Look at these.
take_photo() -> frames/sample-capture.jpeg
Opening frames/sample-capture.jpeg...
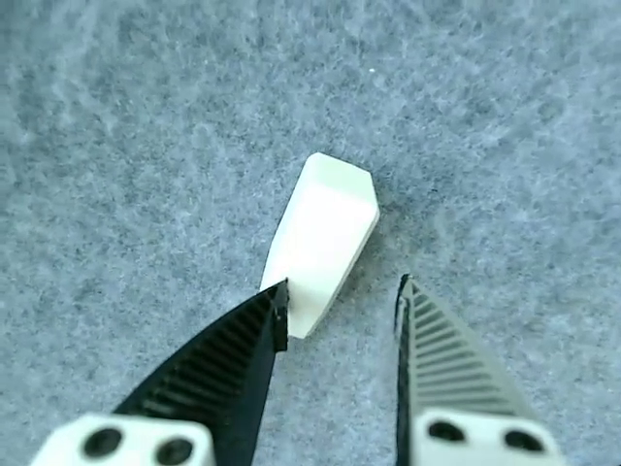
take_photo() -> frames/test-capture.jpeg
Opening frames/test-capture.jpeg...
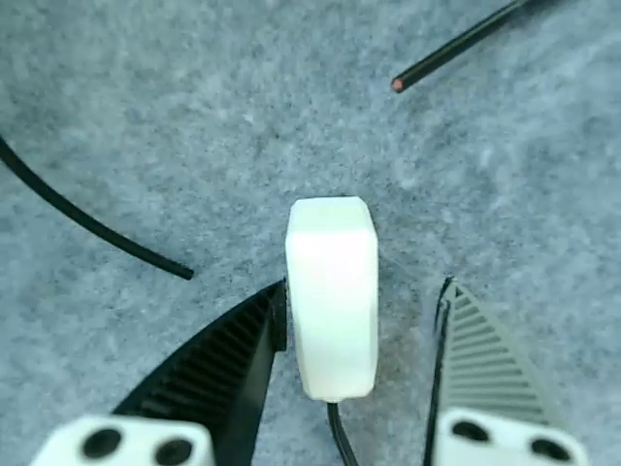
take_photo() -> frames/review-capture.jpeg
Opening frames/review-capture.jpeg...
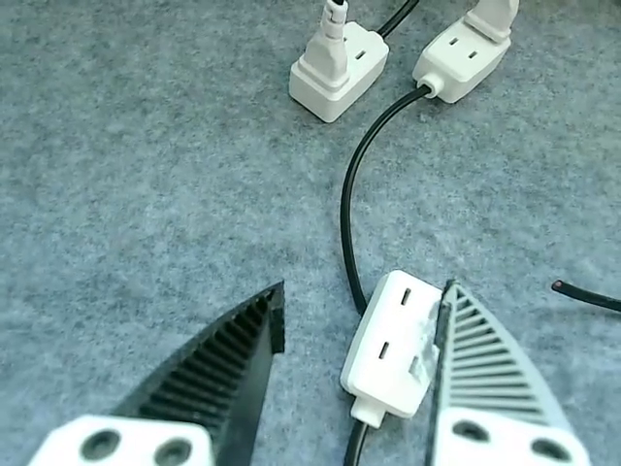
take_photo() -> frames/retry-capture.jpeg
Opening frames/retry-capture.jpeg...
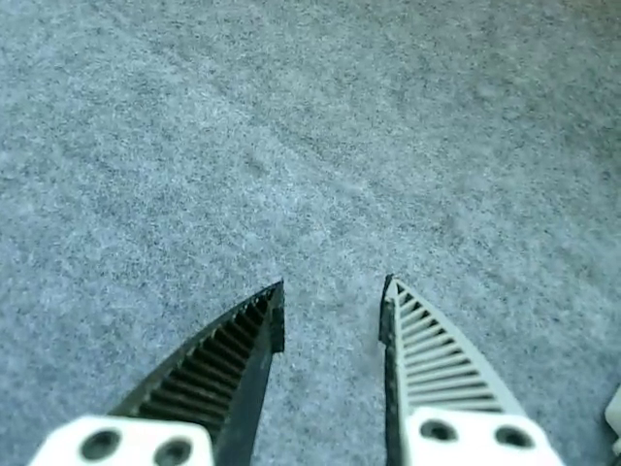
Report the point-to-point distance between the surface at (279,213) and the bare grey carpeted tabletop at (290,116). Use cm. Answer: Around 5.1 cm.
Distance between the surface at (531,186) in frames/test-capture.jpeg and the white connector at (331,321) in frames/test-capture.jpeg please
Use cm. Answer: Around 6.6 cm.
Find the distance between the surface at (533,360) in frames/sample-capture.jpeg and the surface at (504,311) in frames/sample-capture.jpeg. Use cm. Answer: Around 2.8 cm.
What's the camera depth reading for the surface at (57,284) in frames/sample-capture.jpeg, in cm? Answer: Around 16.4 cm.
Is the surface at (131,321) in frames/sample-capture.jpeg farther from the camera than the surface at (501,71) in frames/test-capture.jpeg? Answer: Yes.
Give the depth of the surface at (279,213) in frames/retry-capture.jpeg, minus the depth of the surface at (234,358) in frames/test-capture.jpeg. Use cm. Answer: 9.0 cm.
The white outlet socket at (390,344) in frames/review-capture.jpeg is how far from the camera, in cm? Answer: Around 16.1 cm.
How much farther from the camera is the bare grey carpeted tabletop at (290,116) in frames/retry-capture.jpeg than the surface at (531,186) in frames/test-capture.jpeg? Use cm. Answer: 9.0 cm.
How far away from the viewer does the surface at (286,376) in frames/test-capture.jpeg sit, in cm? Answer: Around 14.7 cm.
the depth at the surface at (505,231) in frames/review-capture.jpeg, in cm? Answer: Around 20.6 cm.
